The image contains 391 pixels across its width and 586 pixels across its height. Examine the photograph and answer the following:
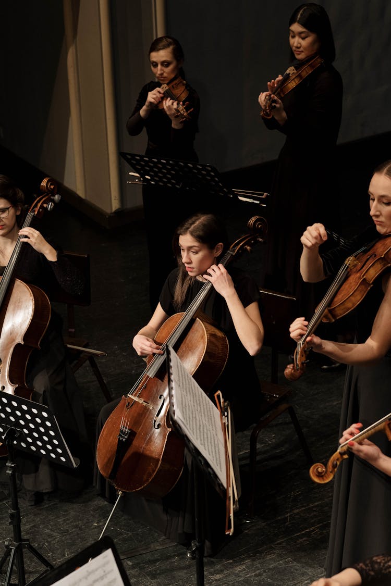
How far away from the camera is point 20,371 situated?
6590 mm

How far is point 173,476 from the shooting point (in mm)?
6008

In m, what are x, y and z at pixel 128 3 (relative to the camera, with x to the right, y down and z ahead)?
(-0.49, -2.11, 11.69)

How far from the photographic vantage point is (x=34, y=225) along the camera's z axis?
6.96 m

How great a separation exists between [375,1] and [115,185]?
3506 millimetres

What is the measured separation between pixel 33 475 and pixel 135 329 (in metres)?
3.05

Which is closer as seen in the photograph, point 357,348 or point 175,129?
point 357,348

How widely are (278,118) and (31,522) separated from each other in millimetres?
2751

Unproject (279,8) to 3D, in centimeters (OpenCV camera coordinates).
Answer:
(71, -242, 1361)

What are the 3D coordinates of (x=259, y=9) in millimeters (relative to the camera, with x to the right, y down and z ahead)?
(541, -2382, 13453)

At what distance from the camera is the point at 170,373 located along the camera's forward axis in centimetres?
431

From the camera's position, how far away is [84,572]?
3.66 metres

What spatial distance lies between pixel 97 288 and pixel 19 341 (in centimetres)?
458

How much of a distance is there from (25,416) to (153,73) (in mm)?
7046

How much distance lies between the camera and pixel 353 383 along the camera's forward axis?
211 inches

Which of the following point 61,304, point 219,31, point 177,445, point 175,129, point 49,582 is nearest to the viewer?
point 49,582

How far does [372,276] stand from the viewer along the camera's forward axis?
15.5 feet

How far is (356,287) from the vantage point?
4.72 metres

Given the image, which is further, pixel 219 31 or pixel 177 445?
pixel 219 31

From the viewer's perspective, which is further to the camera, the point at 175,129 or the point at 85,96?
the point at 85,96

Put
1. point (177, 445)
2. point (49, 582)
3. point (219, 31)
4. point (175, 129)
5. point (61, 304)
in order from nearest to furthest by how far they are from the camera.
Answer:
point (49, 582) < point (177, 445) < point (175, 129) < point (61, 304) < point (219, 31)

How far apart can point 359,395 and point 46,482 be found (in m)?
2.05

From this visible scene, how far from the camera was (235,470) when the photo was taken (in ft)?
16.6
